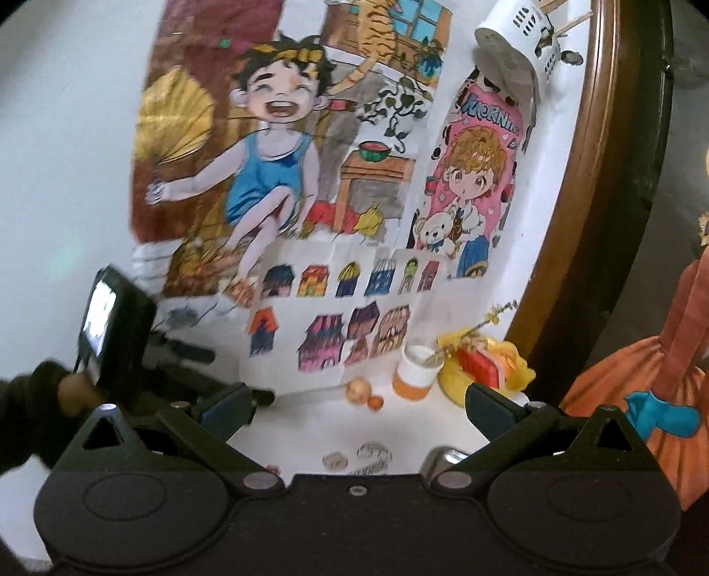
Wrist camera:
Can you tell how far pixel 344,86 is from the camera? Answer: 34.0 cm
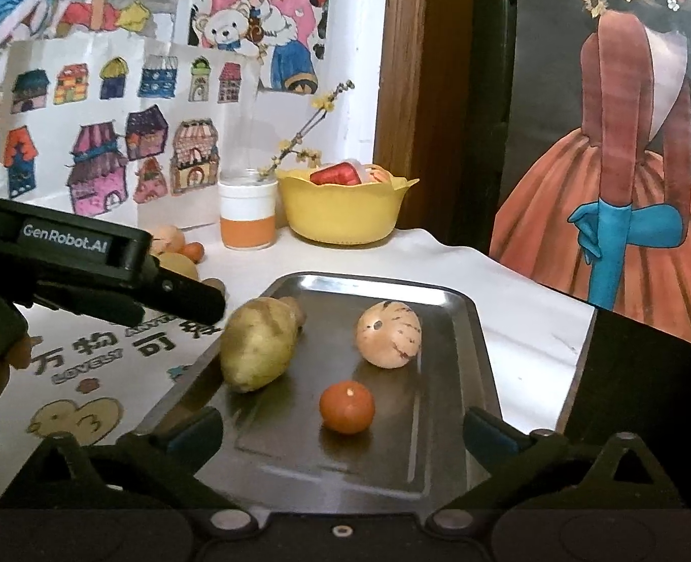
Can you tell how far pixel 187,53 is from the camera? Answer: 41.1 cm
